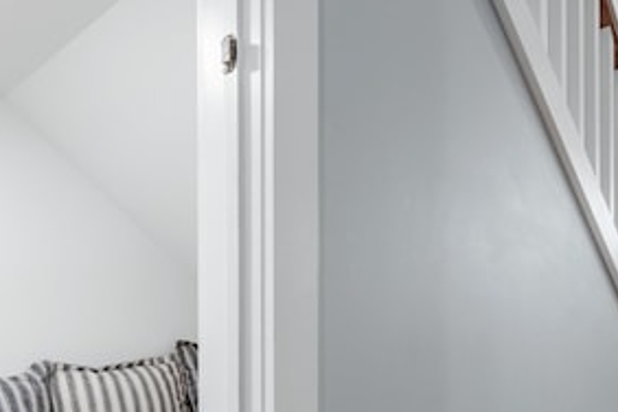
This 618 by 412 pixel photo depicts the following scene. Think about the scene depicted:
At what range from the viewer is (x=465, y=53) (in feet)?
4.15

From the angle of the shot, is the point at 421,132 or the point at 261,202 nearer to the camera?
the point at 261,202

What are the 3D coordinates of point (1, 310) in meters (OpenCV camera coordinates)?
(-1.17, 0.38, 1.93)

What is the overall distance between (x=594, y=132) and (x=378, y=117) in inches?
41.1

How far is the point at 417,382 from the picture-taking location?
1014 millimetres

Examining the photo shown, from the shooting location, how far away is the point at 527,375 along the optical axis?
4.36 ft

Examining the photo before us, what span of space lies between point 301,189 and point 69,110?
1.49 meters

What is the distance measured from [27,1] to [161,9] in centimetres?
37

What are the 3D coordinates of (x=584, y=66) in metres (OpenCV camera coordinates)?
(0.72, -0.35, 1.79)

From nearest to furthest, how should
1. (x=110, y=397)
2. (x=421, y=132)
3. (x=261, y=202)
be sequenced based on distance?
1. (x=261, y=202)
2. (x=421, y=132)
3. (x=110, y=397)

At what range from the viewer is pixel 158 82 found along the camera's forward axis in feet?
5.79

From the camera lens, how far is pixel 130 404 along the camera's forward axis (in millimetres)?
1928

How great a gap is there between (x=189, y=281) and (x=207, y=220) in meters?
1.81

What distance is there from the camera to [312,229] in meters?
0.84

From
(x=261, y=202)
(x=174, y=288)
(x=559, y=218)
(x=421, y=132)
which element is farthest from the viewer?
(x=174, y=288)

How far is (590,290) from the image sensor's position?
65.9 inches

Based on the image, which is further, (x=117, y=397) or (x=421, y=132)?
(x=117, y=397)

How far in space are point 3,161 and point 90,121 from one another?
0.40 m

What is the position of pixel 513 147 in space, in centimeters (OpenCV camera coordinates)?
(43, -11, 139)

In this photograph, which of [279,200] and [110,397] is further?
[110,397]

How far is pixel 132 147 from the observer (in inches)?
80.1

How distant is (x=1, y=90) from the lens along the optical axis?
2024mm

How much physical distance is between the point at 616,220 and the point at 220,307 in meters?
1.52
